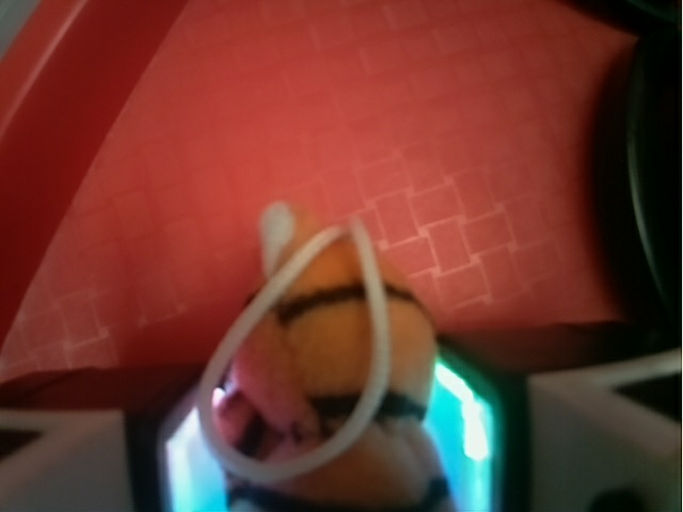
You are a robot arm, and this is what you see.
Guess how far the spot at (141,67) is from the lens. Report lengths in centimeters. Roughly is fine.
Around 7 centimeters.
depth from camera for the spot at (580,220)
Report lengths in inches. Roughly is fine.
Around 3 inches.
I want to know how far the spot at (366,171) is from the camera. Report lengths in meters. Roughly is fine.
Around 0.07 meters.
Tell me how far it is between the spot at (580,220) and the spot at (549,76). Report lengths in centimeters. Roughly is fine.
Around 3 centimeters.
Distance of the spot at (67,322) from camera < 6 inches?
Yes.
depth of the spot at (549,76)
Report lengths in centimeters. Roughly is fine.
Around 7 centimeters.
